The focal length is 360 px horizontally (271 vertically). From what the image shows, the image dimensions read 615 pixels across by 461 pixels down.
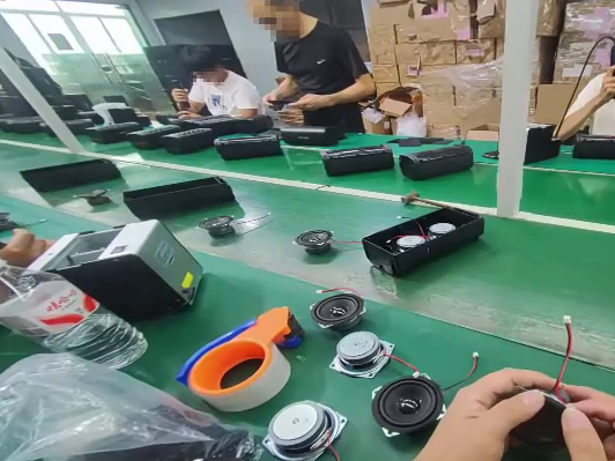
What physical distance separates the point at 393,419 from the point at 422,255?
1.111 feet

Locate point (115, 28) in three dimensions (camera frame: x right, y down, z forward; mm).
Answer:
(-2856, -4376, 7723)

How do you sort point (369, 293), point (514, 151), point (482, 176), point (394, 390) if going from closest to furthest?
point (394, 390)
point (369, 293)
point (514, 151)
point (482, 176)

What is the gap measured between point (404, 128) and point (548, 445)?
159.47 inches

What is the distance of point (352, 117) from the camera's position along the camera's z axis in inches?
74.01

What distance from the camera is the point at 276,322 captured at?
491mm

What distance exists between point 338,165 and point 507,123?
0.657m

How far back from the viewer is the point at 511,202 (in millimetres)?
691

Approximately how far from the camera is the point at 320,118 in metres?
1.864

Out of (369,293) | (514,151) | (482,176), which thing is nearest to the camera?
(369,293)

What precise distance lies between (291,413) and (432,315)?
226mm

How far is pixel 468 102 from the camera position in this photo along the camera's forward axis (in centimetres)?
313.7

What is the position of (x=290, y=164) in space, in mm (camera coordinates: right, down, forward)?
(-56, -380, 1731)

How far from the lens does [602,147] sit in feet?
3.041

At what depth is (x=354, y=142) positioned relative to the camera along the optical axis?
5.428 feet

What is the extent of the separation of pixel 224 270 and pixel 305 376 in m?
0.357

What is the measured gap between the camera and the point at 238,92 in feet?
8.905

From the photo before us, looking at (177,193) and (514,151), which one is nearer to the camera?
(514,151)

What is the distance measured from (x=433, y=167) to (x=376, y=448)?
0.930 meters

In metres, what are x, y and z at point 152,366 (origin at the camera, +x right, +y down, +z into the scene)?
(-0.187, 0.235, 0.570)

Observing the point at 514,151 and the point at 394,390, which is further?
the point at 514,151

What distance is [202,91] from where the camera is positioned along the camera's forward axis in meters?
2.886

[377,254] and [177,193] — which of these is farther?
[177,193]
